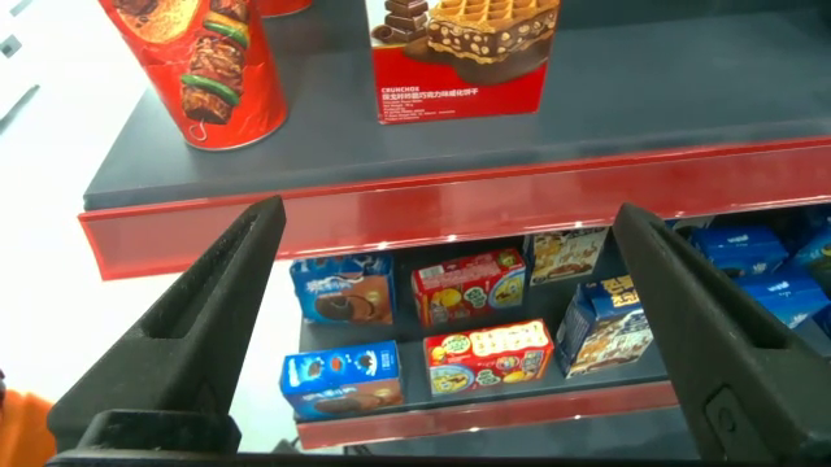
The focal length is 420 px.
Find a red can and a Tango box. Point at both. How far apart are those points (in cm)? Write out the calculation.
Red can: at (195, 39), depth ≈ 20.8 cm
Tango box: at (460, 49), depth ≈ 22.4 cm
Difference across the image ≈ 13.3 cm
Depth difference = 22.4 - 20.8 = 1.6 cm
Distance = √(difference across the image² + depth difference²) = √(13.3² + 1.6²) = 13.4 cm
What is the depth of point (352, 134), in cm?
25.4
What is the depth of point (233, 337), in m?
0.093
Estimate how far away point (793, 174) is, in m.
0.238
